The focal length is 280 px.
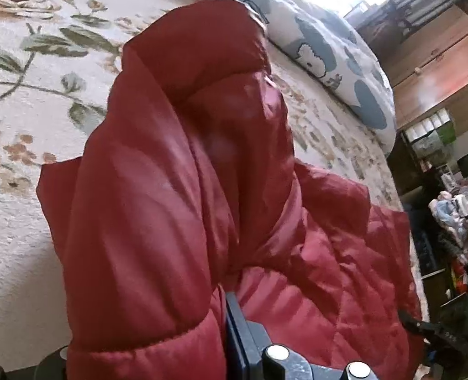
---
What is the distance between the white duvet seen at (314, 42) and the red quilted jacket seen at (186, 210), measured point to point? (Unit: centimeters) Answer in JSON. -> {"result_cm": 98.2}
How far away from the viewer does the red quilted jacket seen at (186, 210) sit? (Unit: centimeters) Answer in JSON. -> {"result_cm": 8.6}
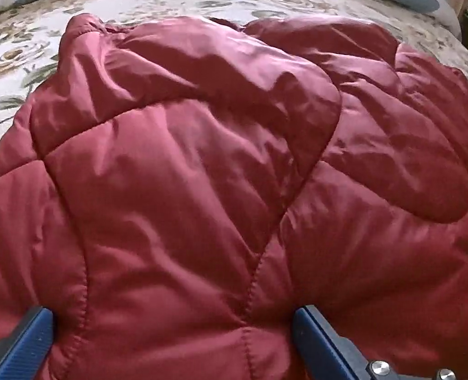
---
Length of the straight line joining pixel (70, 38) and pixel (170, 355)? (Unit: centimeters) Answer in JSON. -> {"result_cm": 22.8}
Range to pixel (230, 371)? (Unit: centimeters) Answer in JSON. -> {"result_cm": 8.3}
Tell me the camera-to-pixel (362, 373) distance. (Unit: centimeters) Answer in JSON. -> {"result_cm": 6.6}
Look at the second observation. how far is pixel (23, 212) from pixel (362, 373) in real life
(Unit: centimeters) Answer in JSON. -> {"result_cm": 14.6}
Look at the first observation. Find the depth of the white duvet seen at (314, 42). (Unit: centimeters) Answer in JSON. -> {"result_cm": 85.9}
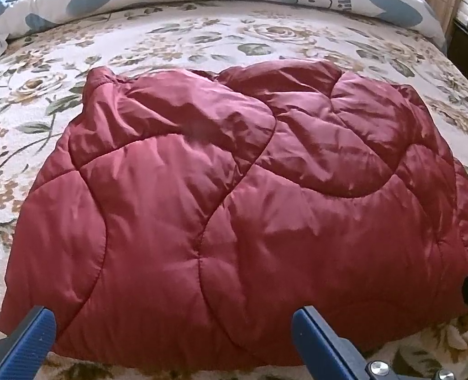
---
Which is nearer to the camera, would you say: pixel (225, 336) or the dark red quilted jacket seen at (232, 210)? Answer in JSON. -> {"result": "pixel (225, 336)"}
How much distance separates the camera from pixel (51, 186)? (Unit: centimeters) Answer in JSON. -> {"result_cm": 19.1}
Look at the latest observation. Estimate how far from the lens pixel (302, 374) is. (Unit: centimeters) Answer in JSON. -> {"result_cm": 19.7}
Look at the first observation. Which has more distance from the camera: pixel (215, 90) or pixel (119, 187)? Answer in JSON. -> {"result": "pixel (215, 90)"}
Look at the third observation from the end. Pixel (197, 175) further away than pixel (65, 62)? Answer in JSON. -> {"result": false}
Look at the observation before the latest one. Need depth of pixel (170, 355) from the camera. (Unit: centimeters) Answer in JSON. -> {"result_cm": 8.2}
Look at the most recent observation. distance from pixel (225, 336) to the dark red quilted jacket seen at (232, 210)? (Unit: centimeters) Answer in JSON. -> {"result_cm": 8.2}
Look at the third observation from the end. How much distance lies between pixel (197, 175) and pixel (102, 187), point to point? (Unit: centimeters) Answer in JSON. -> {"result_cm": 3.8}
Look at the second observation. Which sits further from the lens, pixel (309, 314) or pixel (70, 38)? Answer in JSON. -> {"result": "pixel (70, 38)"}
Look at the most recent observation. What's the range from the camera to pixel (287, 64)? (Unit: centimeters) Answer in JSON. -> {"result_cm": 29.2}
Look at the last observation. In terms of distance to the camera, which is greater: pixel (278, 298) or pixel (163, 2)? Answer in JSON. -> {"result": "pixel (163, 2)"}
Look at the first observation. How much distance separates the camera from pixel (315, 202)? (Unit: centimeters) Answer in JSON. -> {"result_cm": 27.6}
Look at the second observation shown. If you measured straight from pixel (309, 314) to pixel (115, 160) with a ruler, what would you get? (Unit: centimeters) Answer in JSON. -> {"result_cm": 10.0}
